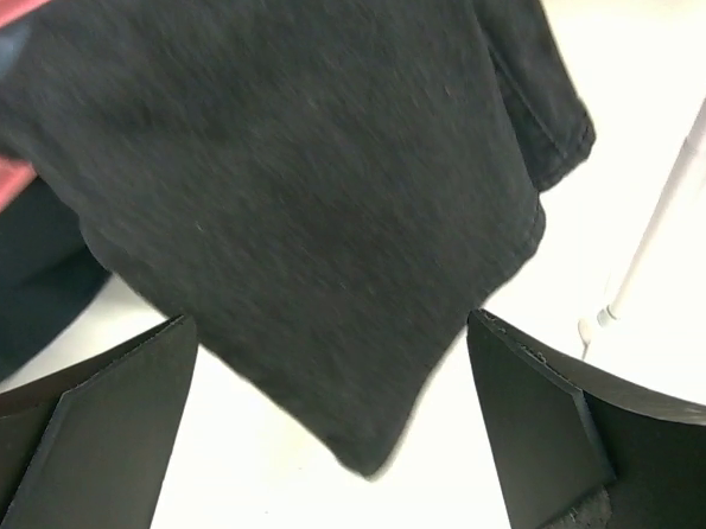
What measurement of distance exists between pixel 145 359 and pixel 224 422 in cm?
42.1

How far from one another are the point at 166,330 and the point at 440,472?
15.03 inches

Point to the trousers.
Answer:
[299,176]

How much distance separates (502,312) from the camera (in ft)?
1.704

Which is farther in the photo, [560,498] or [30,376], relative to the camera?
[30,376]

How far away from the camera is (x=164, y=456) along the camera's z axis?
4.91 inches

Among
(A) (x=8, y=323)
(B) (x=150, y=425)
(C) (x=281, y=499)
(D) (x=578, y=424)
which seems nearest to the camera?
(D) (x=578, y=424)

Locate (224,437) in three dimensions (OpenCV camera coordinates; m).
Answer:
(-0.134, 0.181, 0.489)

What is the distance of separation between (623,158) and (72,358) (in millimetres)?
719

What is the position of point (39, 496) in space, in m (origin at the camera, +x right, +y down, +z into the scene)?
(-0.050, 0.037, 0.074)

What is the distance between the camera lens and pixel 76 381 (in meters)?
0.091

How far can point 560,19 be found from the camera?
1.539 feet

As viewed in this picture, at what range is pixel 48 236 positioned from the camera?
54.8cm

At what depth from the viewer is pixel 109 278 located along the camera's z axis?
0.636m

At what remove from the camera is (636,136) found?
537 mm

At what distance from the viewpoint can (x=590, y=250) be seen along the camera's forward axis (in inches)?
21.46

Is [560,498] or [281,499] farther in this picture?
[281,499]

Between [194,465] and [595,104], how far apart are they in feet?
1.918
